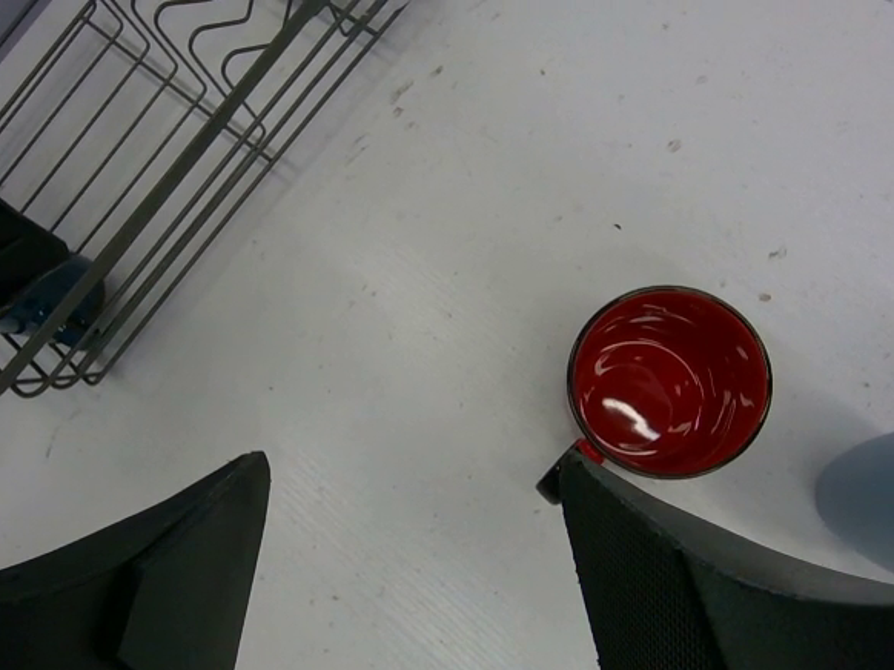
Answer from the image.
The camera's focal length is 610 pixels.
tool tip to the rack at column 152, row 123 (centimeters) = 41.0
distance camera to the red mug (centimeters) = 34.4
the red mug left-right offset from the gripper axis (centimeters) = 14.6 to the right
